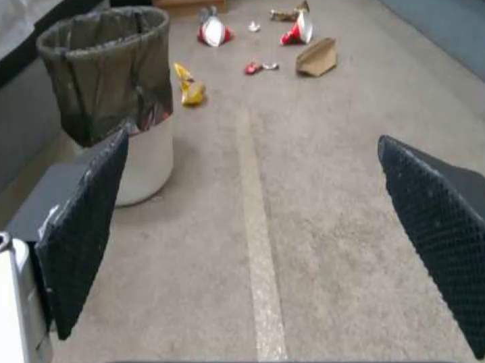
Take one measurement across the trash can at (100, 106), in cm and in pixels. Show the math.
Real span ~ 20.4 cm
Endpoints: (59, 108), (172, 104)
Span in pixels = sqrt((172 - 59)**2 + (108 - 104)**2) = 113 px
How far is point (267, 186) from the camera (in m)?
0.674
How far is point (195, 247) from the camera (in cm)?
56.8
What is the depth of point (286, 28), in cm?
144.5
